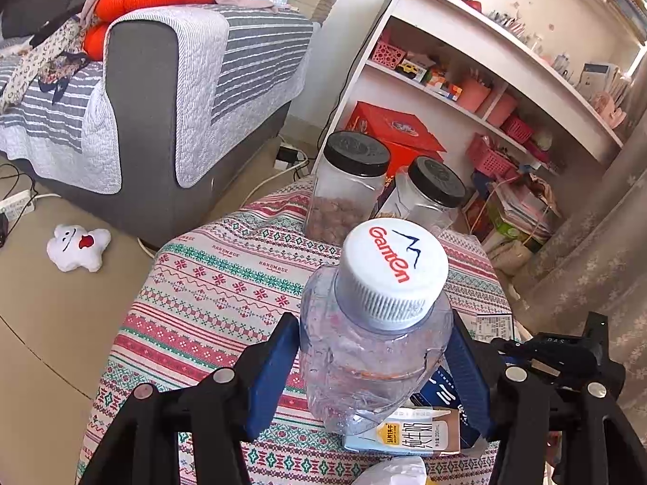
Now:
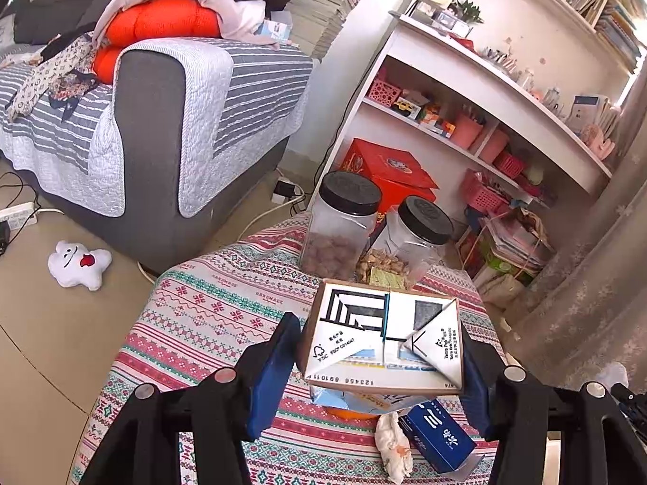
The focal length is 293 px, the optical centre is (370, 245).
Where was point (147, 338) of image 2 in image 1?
[146, 318]
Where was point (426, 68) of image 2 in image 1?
[432, 28]
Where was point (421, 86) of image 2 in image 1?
[427, 48]
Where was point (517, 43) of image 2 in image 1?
[524, 8]
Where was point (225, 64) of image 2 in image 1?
[221, 27]
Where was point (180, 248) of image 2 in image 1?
[179, 220]
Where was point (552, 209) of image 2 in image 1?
[562, 176]
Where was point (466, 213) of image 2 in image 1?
[473, 177]
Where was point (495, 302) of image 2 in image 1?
[504, 269]
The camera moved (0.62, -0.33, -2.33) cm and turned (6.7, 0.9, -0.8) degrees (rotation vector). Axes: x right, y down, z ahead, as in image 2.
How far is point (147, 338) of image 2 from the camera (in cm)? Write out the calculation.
Same point in image 1: (146, 318)
Lens distortion: too large to triangulate
Estimated depth ≈ 25.7 cm
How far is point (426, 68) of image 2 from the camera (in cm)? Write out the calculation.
Same point in image 1: (432, 28)
Lens distortion: too large to triangulate
Estimated depth ≈ 68.9 cm
